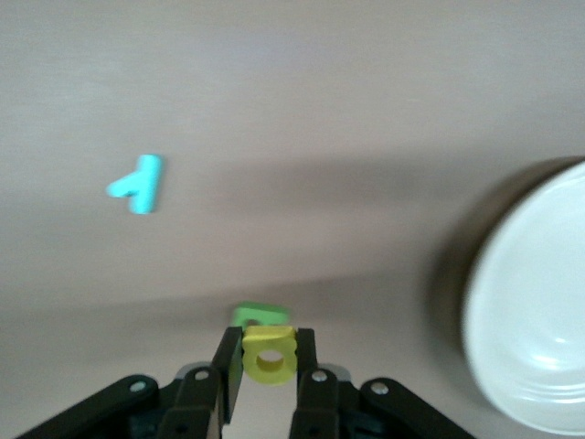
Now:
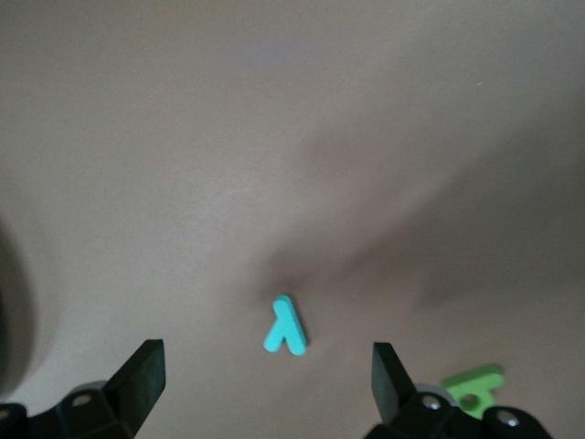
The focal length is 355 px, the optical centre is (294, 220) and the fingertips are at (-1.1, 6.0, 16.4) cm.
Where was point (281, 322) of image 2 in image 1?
[139, 176]
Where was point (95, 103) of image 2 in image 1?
out of view
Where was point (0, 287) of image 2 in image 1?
out of view
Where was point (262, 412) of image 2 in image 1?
[66, 246]
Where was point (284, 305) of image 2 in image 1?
[153, 163]
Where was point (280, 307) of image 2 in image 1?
[147, 163]
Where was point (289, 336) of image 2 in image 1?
[137, 193]
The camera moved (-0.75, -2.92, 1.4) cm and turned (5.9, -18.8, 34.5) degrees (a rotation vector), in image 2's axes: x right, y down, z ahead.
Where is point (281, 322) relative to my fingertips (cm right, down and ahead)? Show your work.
Match in image 1: (139, 176)
Lens distortion: small
Without the rotation = (139, 176) rotated by (-5.9, 18.8, -34.5) degrees = (270, 268)
Parallax in y = 268 - 322 = -54 px
Pixels from centre = 268 - 220 = 48 px
Depth = (focal length * move down - pixels from centre * move ahead) / parallax = (355 * (-2.92) - 48 * 1.4) / (-54) = (-1036.6 - 67.2) / (-54) = -1103.8 / (-54) = 20.4 cm
Right of the camera = (x - centre x) * depth / focal length = (281 - 294) * 20.4 / 355 = -0.7 cm
Down from the camera = (y - centre y) * depth / focal length = (322 - 220) * 20.4 / 355 = 5.9 cm
From the fingertips = (right, down, depth) - fingertips = (-0.7, 5.9, 20.4) - (-1.1, 6.0, 16.4) = (0.4, -0.1, 4.0) cm
Between the fingers? no
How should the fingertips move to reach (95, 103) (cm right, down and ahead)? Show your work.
Match in image 1: out of view, so can't triangulate
Estimated depth: about 20.7 cm
Right of the camera: about -11.8 cm
Down from the camera: about -6.9 cm
From the fingertips = (right, down, depth) - fingertips = (-11.8, -6.9, 20.7) - (-1.1, 6.0, 16.4) = (-10.7, -12.9, 4.3) cm
Between the fingers? no
